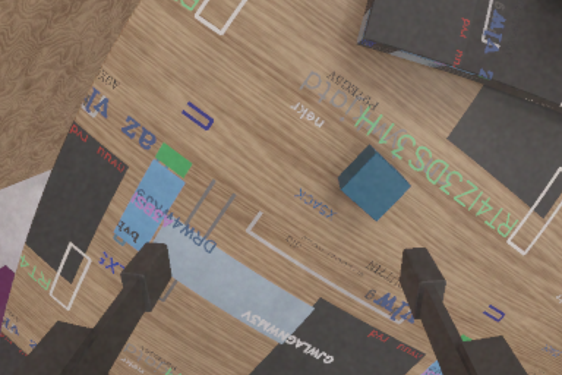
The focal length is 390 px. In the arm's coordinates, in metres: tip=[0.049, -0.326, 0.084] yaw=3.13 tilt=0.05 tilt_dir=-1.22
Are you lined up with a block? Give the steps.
Block: pixel (372, 183)
Going straight down, the gripper lands at: (294, 198)
Offset right in the picture ≈ 0.046 m
Offset up in the picture ≈ 0.019 m
Picture right, in the arm's axes = (cos(yaw), sin(yaw)) = (cos(3.13), sin(3.13)) = (-1.000, 0.012)
Picture up, in the arm's axes = (-sin(yaw), cos(yaw)) = (-0.012, -1.000)
Move = offset right × picture right + offset up × picture up = 0.046 × (-1.000, 0.012) + 0.019 × (-0.012, -1.000) = (-0.046, -0.018) m
New position = tip + move = (0.049, -0.326) + (-0.046, -0.018) = (0.003, -0.344) m
Length of the move = √((-0.046)² + (-0.018)²) = 0.049 m
Lined up (within 0.02 m)? 0.049 ≥ 0.02, so no
